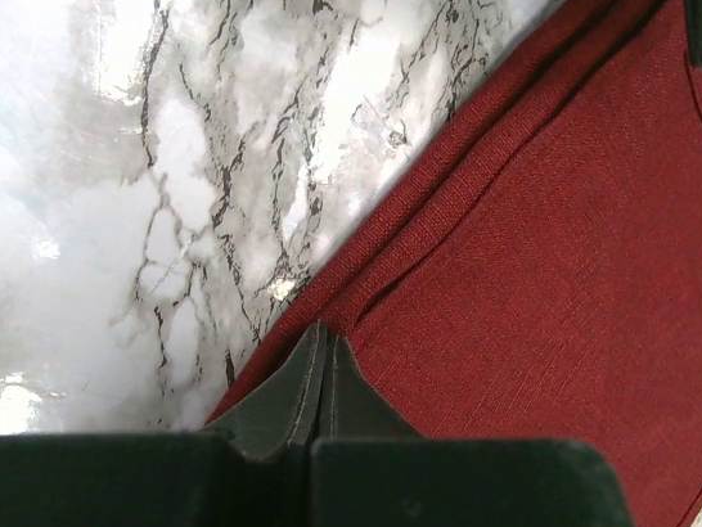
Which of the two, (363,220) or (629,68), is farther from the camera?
(629,68)

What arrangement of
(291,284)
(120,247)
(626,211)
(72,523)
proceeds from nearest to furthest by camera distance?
(72,523), (120,247), (291,284), (626,211)

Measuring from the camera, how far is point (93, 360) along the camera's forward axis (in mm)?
129

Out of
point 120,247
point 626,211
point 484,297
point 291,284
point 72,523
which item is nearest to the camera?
point 72,523

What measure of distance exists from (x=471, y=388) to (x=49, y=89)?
0.155m

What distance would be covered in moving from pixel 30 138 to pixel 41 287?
0.115 feet

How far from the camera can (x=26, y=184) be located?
0.383 feet

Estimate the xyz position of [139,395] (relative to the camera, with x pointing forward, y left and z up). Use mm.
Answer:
(135, 57, -36)

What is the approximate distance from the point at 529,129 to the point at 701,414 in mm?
182

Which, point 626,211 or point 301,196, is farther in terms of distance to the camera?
point 626,211

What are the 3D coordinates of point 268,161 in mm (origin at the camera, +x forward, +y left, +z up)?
(140, 23, 28)

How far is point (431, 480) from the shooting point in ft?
0.104

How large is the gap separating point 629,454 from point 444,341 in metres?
0.126

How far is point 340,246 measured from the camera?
0.501 ft

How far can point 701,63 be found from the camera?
0.125 m

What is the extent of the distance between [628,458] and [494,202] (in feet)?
0.480

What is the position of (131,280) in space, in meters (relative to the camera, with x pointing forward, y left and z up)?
(0.130, 0.057, -0.005)

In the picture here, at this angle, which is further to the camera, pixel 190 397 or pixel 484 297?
pixel 484 297

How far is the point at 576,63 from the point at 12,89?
0.547ft

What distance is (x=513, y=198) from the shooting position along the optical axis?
0.174 meters

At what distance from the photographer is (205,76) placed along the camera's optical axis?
129 mm

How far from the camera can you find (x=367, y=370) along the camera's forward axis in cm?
16.2

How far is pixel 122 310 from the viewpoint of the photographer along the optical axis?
13.0 centimetres
